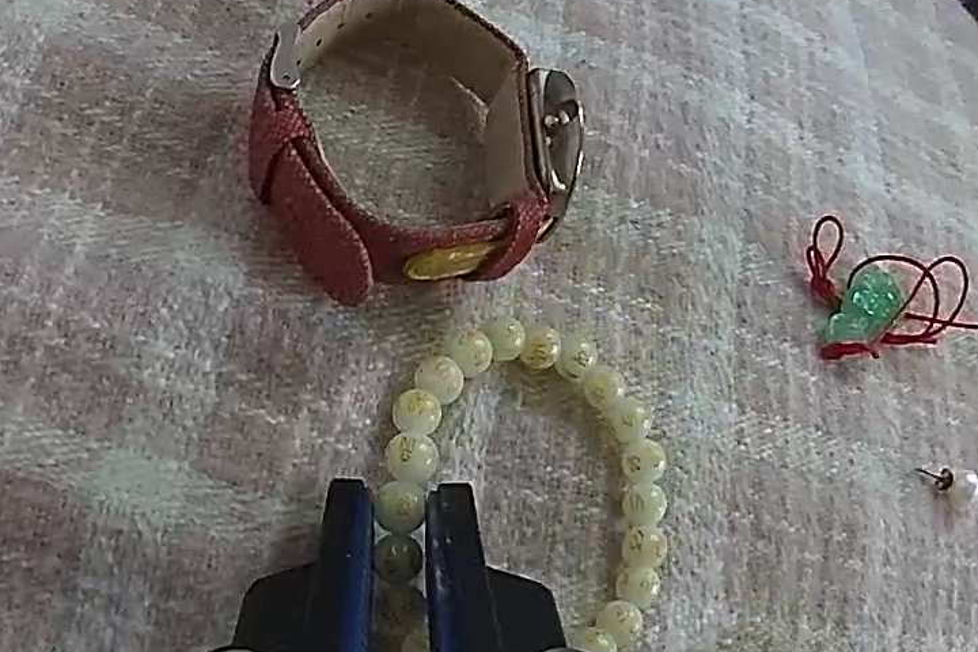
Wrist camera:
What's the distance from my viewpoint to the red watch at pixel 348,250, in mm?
131
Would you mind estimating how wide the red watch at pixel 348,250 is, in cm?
5.5
